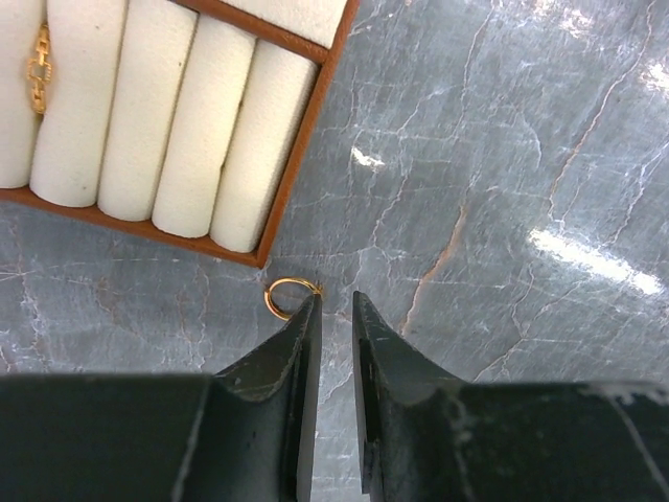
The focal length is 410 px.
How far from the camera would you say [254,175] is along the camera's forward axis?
111 mm

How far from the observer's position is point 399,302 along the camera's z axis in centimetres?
16.4

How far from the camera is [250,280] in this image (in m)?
0.151

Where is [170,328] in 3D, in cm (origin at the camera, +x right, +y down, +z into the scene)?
(-6.5, 2.9, 15.7)

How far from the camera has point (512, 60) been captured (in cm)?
12.5

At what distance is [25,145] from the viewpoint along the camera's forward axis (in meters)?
0.100

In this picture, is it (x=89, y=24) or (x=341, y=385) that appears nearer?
(x=89, y=24)

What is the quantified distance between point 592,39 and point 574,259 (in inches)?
3.18

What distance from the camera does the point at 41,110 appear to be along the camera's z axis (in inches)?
3.79

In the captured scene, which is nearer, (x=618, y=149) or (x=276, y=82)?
(x=276, y=82)

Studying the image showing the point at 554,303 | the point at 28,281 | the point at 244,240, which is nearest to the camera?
the point at 244,240

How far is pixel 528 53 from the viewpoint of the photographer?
0.409 ft

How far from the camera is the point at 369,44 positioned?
0.388 feet

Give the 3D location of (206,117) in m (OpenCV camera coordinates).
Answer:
(-0.034, -0.034, 0.103)

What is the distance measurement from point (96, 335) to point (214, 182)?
0.088 meters

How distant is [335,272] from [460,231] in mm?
49

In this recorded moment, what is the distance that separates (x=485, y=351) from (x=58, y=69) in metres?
0.180
